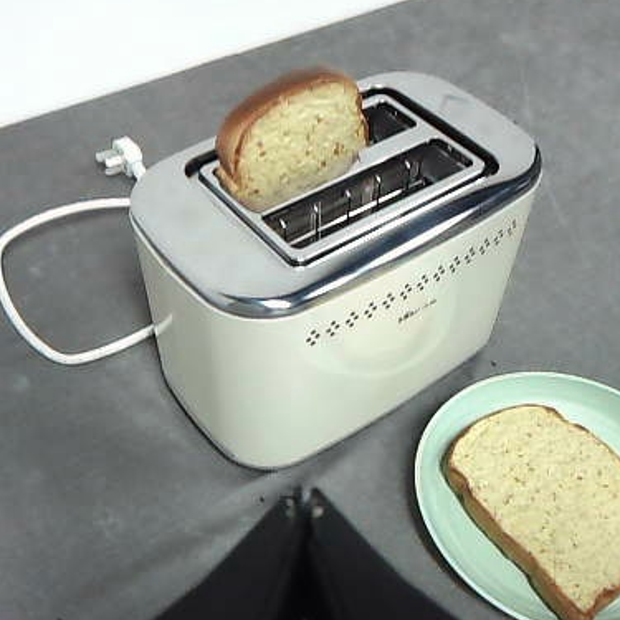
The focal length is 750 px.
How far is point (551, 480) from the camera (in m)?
0.503
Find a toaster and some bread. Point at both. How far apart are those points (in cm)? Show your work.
Toaster: pixel (308, 314), depth ≈ 40.0 cm
Bread: pixel (543, 485), depth ≈ 50.2 cm
Gap across the image ≈ 19.0 cm
Depth gap = 50.2 − 40.0 = 10.2 cm
Distance = √(gap across the image² + depth gap²) = √(19.0² + 10.2²) = 21.6 cm
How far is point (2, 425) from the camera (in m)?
0.556
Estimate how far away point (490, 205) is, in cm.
44.2
